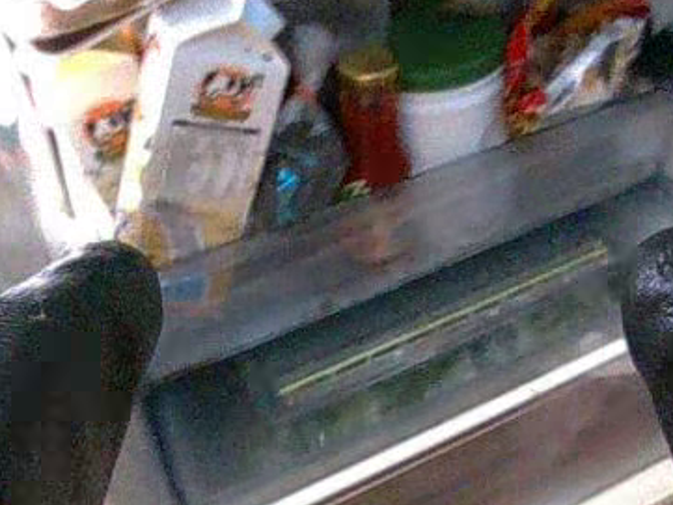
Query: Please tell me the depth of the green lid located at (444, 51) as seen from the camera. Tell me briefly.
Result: 50.2 cm.
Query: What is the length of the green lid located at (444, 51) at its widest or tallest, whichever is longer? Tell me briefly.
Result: 7.9 cm, roughly.
